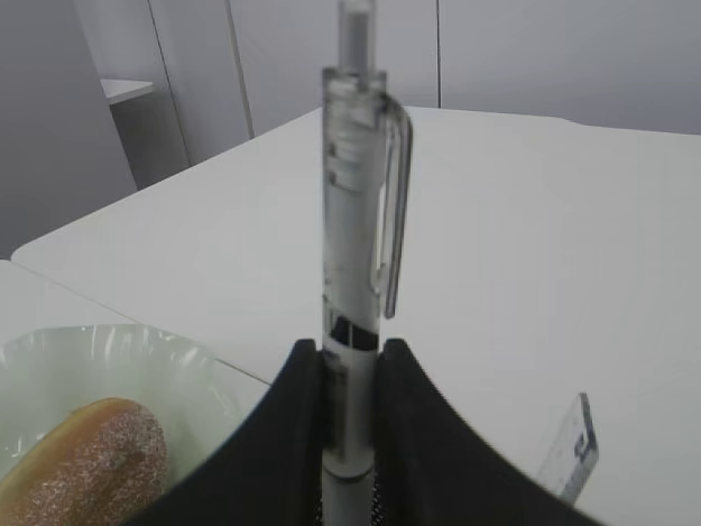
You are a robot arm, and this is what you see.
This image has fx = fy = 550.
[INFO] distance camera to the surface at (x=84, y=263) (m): 0.564
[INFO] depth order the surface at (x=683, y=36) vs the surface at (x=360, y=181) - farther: surface at (x=683, y=36)
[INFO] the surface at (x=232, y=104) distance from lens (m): 1.274
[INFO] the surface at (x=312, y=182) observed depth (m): 0.678
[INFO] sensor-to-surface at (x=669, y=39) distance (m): 0.722
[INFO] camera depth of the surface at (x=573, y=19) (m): 0.769
